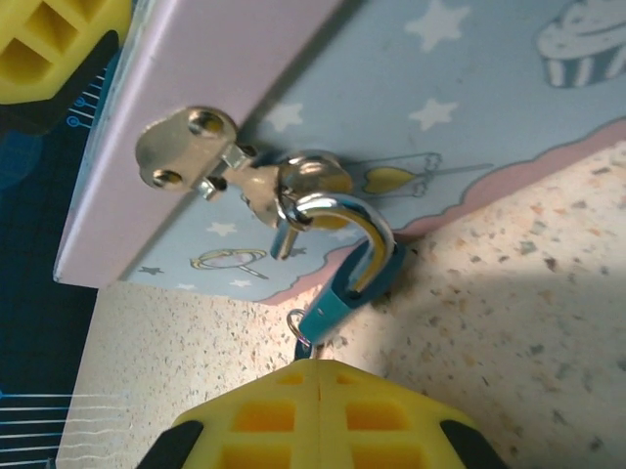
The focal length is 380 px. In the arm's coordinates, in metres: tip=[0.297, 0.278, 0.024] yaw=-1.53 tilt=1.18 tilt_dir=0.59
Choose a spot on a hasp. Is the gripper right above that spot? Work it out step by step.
Hasp: pixel (186, 147)
Where the gripper would land: (370, 383)
Error right in the image ≈ 0.028 m, after correcting for the viewing angle (in raw pixels, the point is left of the landing spot)
Error up in the image ≈ 0.029 m
Image right, in the arm's axes = (cos(yaw), sin(yaw)) = (cos(-1.53), sin(-1.53)) = (0.041, -0.999)
Image up, in the arm's axes = (-sin(yaw), cos(yaw)) = (0.999, 0.041)
Move = error right × image right + error up × image up = 0.028 × (0.041, -0.999) + 0.029 × (0.999, 0.041) = (0.030, -0.027) m
Goal = tip + move = (0.297, 0.278) + (0.030, -0.027) = (0.327, 0.251) m
Distance to move = √(0.030² + (-0.027)²) = 0.040 m
Lined up (within 0.02 m)? 0.040 ≥ 0.02, so no
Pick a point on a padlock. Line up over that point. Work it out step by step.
Padlock: pixel (337, 303)
Where the gripper would land: (370, 383)
Error right in the image ≈ 0.016 m, after correcting for the viewing angle (in raw pixels, the point is left of the landing spot)
Error up in the image ≈ 0.014 m
Image right, in the arm's axes = (cos(yaw), sin(yaw)) = (cos(-1.53), sin(-1.53)) = (0.041, -0.999)
Image up, in the arm's axes = (-sin(yaw), cos(yaw)) = (0.999, 0.041)
Move = error right × image right + error up × image up = 0.016 × (0.041, -0.999) + 0.014 × (0.999, 0.041) = (0.015, -0.015) m
Goal = tip + move = (0.297, 0.278) + (0.015, -0.015) = (0.312, 0.263) m
Distance to move = √(0.015² + (-0.015)²) = 0.021 m
Lined up already (within 0.02 m)? 0.021 ≥ 0.02, so no
